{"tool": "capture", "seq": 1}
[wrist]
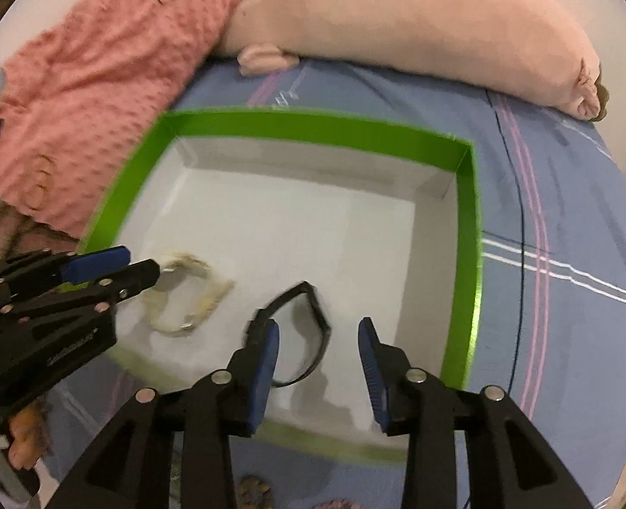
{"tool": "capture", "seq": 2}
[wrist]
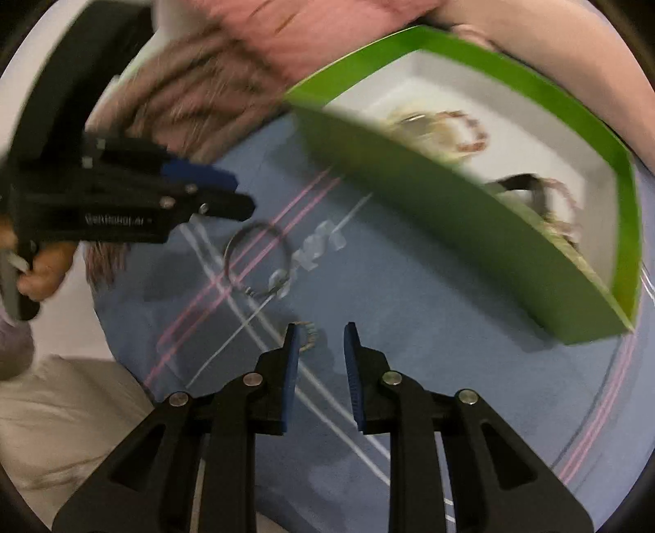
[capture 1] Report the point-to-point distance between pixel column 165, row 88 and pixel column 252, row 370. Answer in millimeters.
379 millimeters
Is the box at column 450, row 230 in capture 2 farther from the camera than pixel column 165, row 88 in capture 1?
no
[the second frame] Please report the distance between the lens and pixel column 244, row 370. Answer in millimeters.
166 millimeters
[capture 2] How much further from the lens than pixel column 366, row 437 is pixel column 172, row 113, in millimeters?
62 millimeters
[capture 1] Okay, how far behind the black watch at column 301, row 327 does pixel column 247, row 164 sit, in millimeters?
56 millimeters
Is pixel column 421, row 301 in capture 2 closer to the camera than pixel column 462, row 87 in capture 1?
yes
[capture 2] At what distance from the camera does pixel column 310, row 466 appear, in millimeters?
135 millimeters
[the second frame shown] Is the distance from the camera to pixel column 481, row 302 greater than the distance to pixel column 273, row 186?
no
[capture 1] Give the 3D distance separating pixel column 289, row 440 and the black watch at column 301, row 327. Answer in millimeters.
94 millimeters
